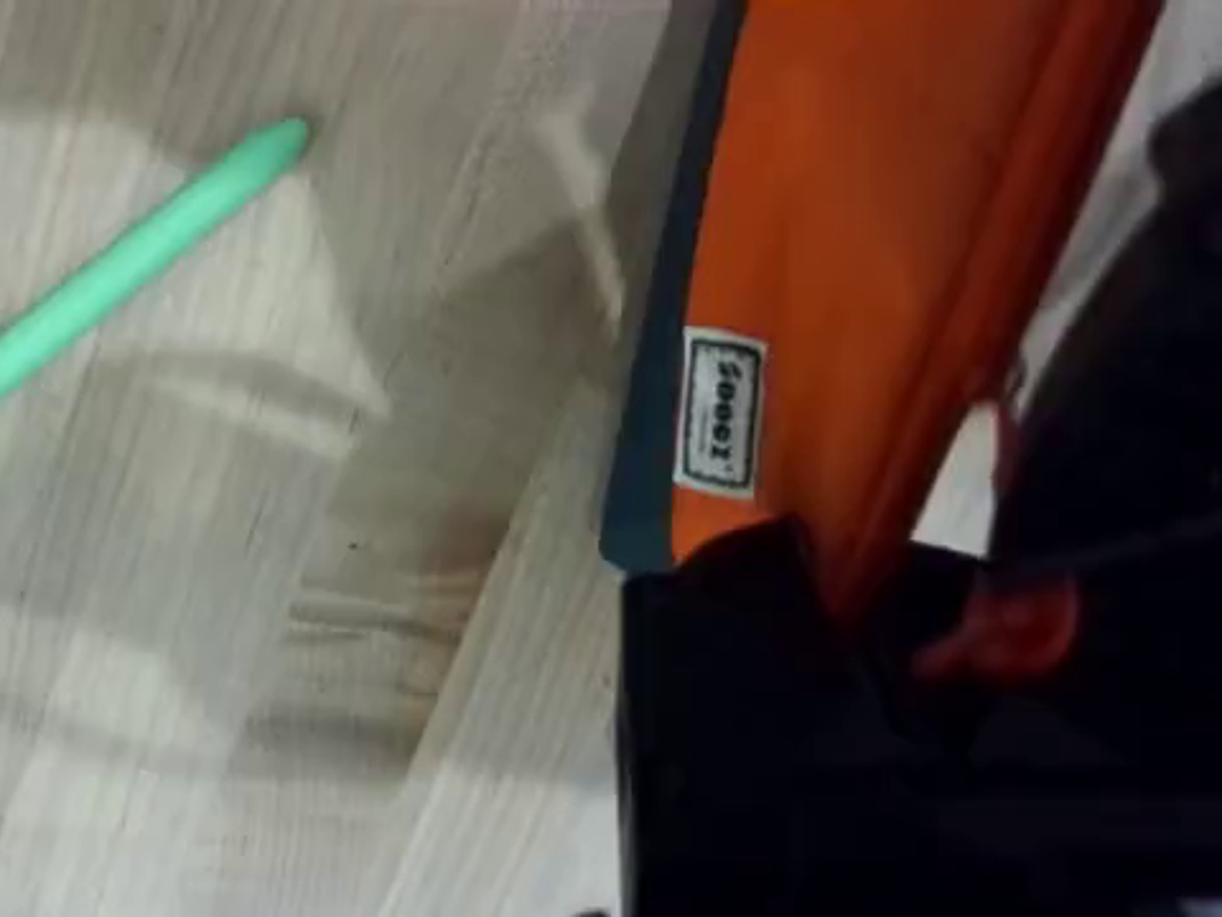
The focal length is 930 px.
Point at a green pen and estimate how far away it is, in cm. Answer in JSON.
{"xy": [77, 301], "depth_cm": 19.6}
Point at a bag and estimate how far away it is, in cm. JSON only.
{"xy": [892, 255], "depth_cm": 16.7}
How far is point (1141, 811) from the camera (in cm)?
10.4
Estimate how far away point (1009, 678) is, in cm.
13.8
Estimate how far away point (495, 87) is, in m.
0.216
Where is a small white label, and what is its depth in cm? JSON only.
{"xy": [724, 406], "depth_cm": 19.5}
